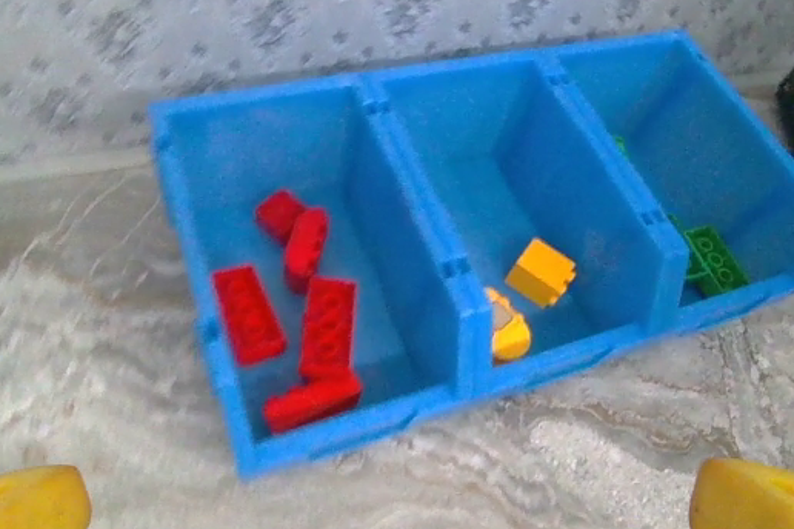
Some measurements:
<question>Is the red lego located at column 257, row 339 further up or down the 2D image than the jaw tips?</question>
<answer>Up.</answer>
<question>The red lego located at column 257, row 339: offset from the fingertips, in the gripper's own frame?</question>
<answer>Left 8.4 centimeters, down 14.3 centimeters, forward 27.3 centimeters.</answer>
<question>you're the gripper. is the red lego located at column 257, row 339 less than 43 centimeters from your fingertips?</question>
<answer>Yes.</answer>
